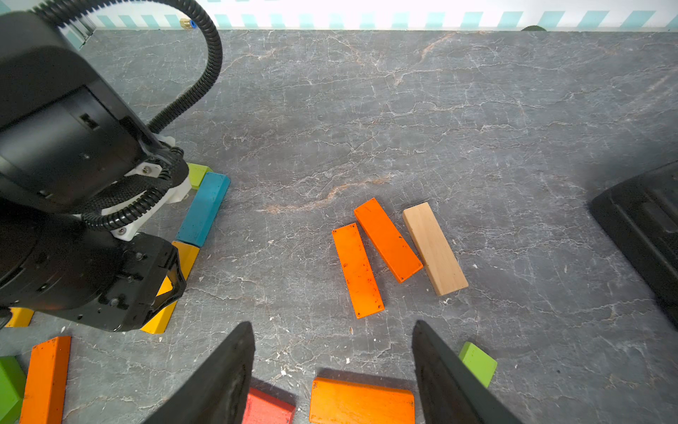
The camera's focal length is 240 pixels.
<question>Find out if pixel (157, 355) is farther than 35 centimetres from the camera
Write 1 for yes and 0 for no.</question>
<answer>0</answer>
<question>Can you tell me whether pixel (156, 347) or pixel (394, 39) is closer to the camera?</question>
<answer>pixel (156, 347)</answer>
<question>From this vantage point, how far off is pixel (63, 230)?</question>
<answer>15 centimetres</answer>
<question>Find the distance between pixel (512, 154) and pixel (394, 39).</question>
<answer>26 centimetres</answer>
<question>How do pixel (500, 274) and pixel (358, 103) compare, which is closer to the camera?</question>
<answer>pixel (500, 274)</answer>
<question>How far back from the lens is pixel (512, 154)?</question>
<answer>30 centimetres</answer>
